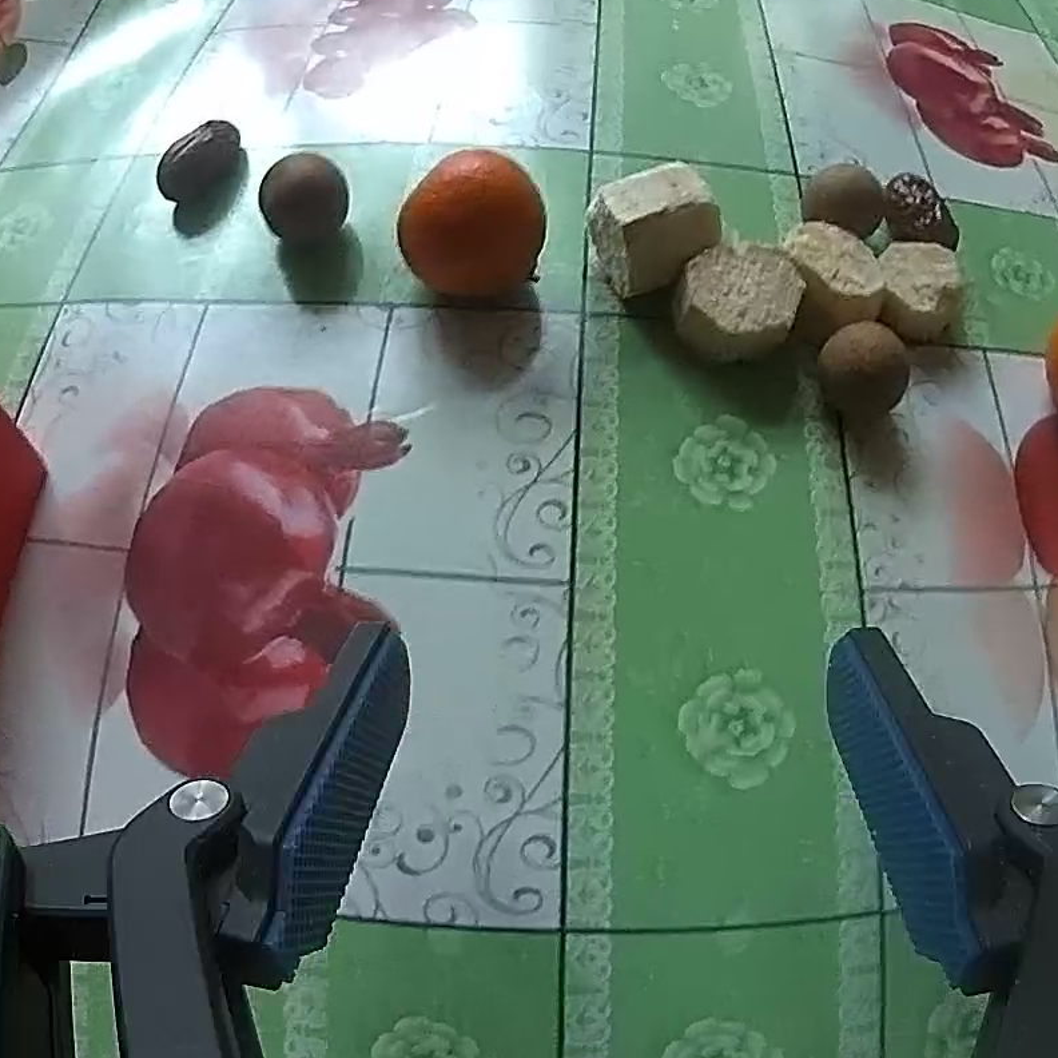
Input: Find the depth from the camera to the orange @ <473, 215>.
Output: 17.6cm
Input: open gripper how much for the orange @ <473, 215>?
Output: 3.3cm
